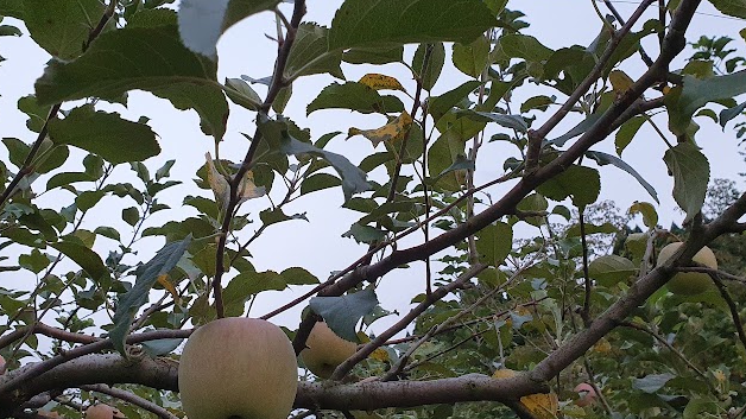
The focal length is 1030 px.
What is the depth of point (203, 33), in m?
0.434
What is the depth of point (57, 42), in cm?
64.7
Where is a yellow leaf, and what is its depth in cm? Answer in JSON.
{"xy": [386, 129], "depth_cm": 77.1}
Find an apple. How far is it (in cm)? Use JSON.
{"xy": [238, 380], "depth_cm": 65.8}
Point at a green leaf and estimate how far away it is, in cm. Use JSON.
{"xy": [125, 65], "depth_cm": 51.1}
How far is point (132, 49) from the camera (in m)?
0.503
